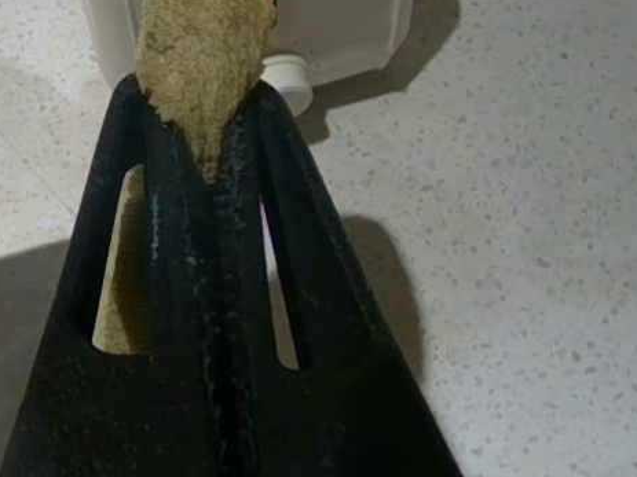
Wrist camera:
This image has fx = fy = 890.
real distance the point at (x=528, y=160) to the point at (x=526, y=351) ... 3.6 inches.
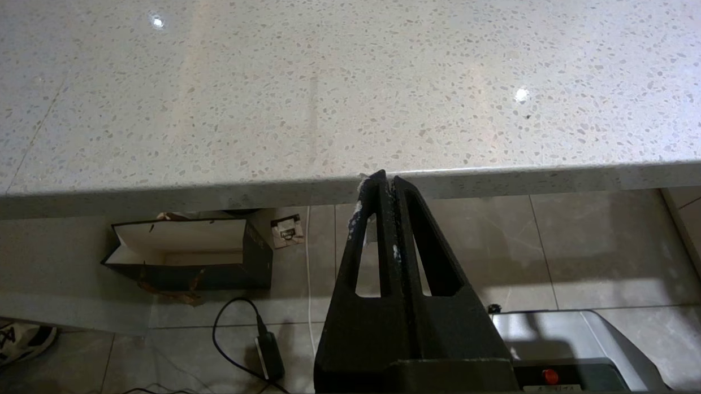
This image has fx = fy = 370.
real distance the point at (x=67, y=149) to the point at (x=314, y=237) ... 33.3 inches.
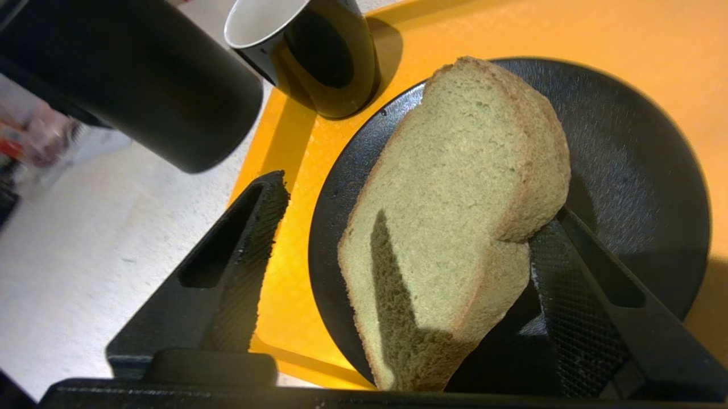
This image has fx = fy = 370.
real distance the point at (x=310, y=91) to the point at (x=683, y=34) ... 8.5 inches.
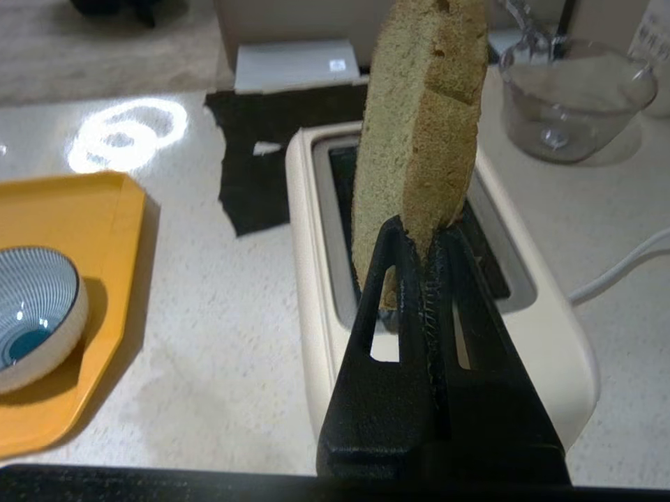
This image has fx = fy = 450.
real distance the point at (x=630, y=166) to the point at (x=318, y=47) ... 65.7 inches.
